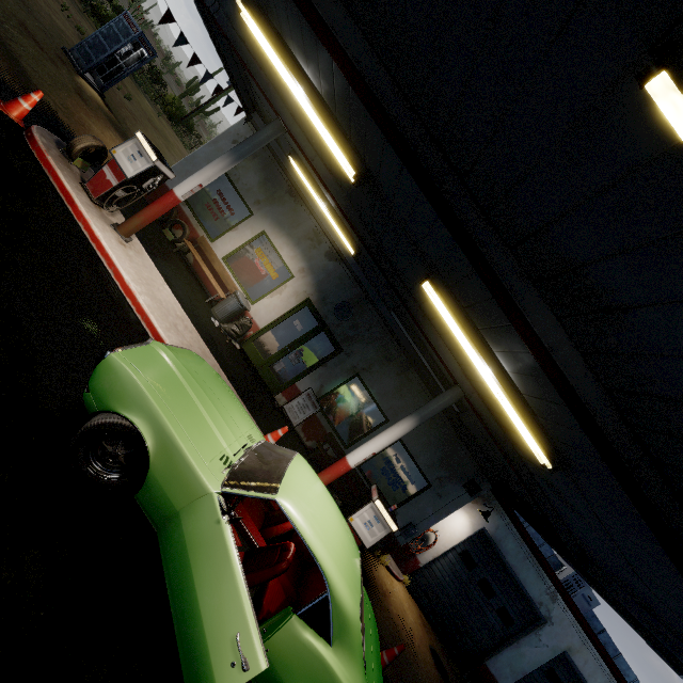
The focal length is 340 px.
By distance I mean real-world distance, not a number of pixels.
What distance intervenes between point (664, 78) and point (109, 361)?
13.5ft

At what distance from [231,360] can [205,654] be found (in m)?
6.82

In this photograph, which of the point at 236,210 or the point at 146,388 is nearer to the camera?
the point at 146,388

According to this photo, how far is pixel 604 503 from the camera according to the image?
13.2ft

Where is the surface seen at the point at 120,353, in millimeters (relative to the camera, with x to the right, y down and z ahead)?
(-2248, 125, 3467)

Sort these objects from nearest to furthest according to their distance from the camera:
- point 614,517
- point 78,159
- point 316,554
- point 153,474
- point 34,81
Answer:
point 153,474, point 316,554, point 614,517, point 78,159, point 34,81

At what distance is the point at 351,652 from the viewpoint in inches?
132

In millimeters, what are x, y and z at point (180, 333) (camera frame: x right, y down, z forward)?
(-3112, -155, 6617)

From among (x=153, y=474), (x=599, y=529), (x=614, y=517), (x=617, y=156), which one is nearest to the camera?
(x=617, y=156)

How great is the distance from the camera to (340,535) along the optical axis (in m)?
4.09

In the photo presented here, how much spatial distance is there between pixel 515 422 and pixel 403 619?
775 centimetres

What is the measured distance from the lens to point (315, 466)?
32.7ft

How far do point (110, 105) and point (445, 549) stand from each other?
68.1ft

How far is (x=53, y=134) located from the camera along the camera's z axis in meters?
6.76

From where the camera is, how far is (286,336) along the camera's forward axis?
10.5 meters

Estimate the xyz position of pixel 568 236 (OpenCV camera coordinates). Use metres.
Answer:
(1.38, -0.64, 2.08)

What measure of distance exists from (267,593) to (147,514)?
1594mm

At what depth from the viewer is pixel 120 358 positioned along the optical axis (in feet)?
11.2

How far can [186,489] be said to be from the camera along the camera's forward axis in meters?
3.18

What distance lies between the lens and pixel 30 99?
20.0 feet

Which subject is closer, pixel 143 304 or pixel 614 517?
pixel 614 517

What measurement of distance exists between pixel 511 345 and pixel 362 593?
3.28 metres

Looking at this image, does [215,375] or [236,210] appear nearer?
[215,375]
